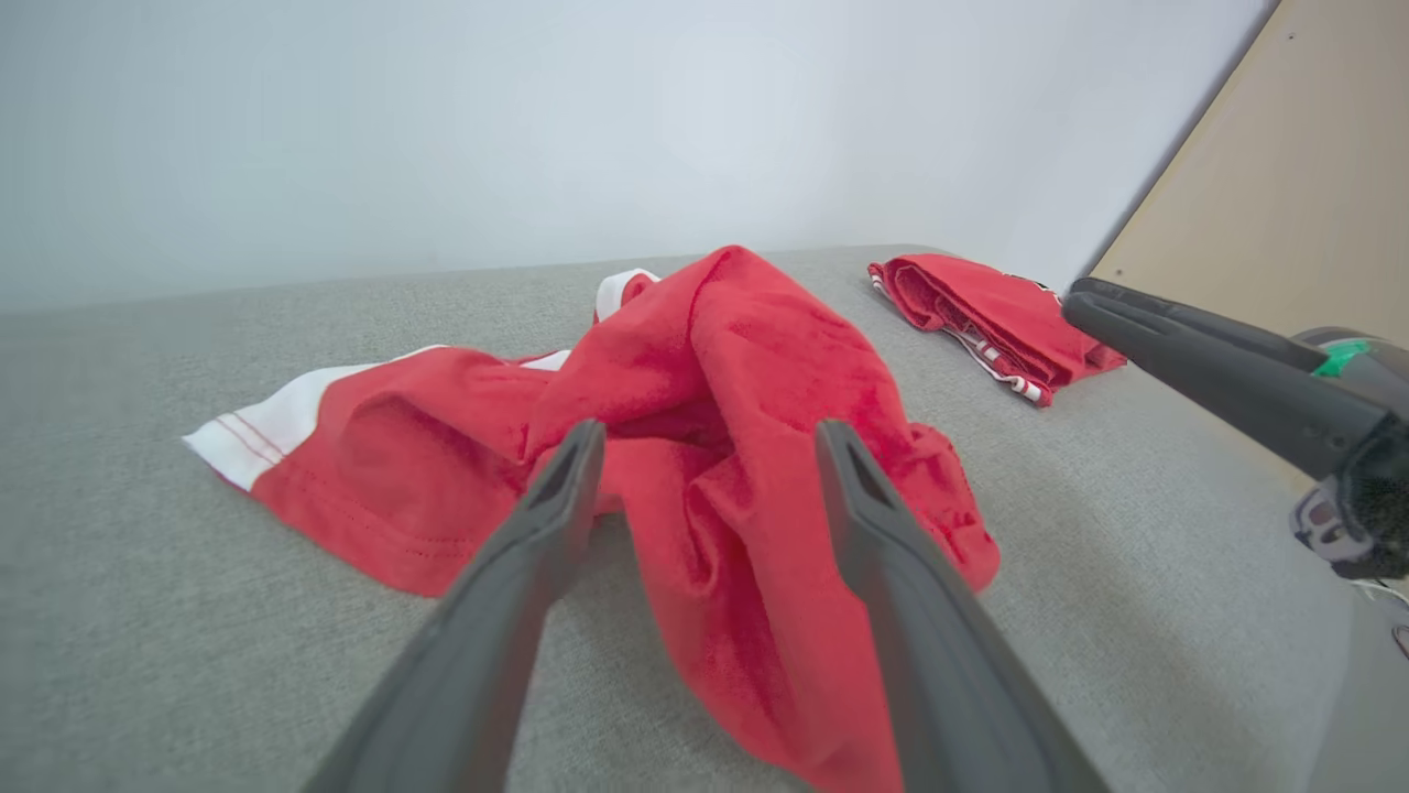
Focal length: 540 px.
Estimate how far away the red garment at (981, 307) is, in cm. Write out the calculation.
True size ≈ 14.2 cm
Endpoints: (905, 257), (1086, 376)
Apparent size = √((1086 − 905)² + (376 − 257)²) = 217 px
Distance = focal length × true size ÷ apparent size = 540 × 14.2 ÷ 217 = 35.3 cm
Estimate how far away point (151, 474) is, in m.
0.18
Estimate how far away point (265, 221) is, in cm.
37.9
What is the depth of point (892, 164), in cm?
69.6
